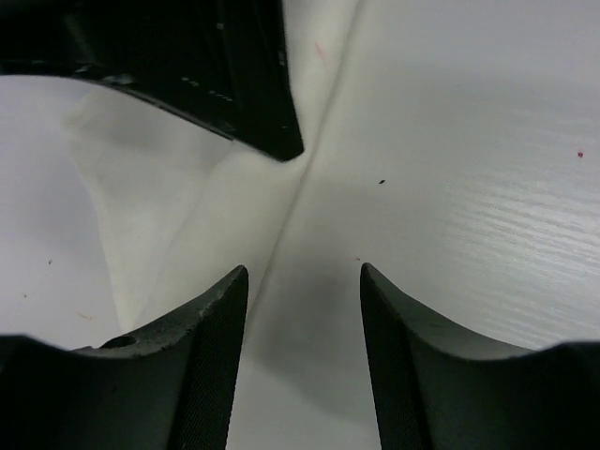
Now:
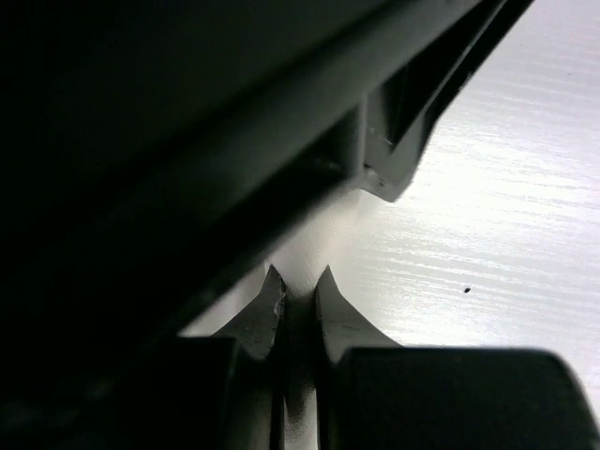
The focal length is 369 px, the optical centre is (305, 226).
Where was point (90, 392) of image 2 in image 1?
on the gripper
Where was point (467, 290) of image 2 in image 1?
[383, 182]
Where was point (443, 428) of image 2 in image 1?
on the gripper
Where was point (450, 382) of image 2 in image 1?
on the gripper
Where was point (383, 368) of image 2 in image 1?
on the gripper
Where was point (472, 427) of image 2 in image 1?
on the gripper
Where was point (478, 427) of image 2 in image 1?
on the gripper
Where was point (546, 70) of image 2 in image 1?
out of view
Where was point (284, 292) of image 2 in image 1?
on the gripper
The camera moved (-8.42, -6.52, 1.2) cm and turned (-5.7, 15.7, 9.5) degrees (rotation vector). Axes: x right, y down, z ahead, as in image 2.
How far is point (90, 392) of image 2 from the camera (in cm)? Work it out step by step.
Same point in image 1: it moves with the camera, so can't triangulate
Depth by eye ≈ 3.2 cm
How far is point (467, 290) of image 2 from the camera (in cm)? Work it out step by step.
Same point in image 1: (383, 182)
Lens distortion: small
Corrected for the turn = (383, 182) rotated by (5.7, -15.7, -9.5) degrees = (270, 141)
Disparity in x = 270 - 467 = -197 px
Pixels from centre = 270 - 305 = -35 px
Depth = (focal length × move right - pixels from centre × move ahead) / disparity = (369 × (-8.42) - (-35) × 1.2) / (-197) = (-3106.98 - (-42)) / (-197) = -3064.98 / (-197) = 15.6 cm
